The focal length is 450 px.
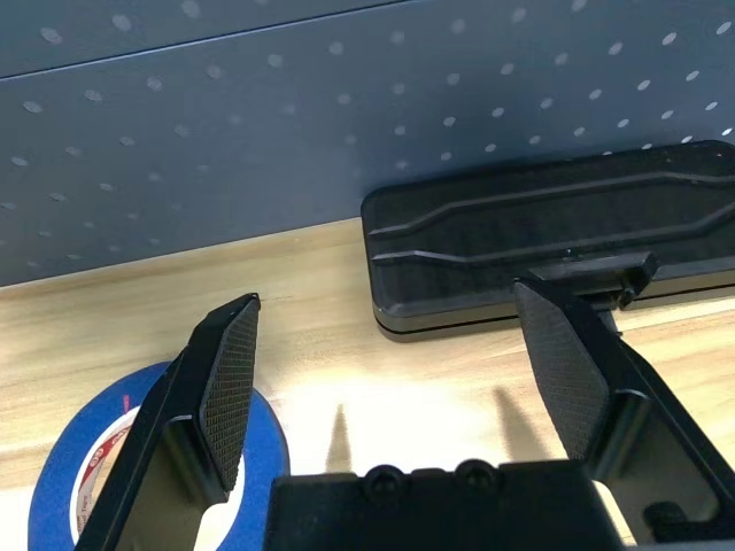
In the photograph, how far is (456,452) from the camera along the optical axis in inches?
9.34

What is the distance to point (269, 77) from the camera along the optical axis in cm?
23.1

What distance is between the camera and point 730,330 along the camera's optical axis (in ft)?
0.84

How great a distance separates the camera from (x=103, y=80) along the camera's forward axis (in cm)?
21.6

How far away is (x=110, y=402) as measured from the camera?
0.25 metres

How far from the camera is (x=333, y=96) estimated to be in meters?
0.25

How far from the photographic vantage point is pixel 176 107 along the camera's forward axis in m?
0.23

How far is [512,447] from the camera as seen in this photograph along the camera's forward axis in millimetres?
236

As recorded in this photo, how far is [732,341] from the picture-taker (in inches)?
9.92

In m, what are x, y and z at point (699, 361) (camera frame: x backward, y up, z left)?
(-0.247, -0.047, -0.187)

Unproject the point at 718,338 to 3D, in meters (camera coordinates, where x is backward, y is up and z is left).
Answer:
(-0.253, -0.036, -0.202)
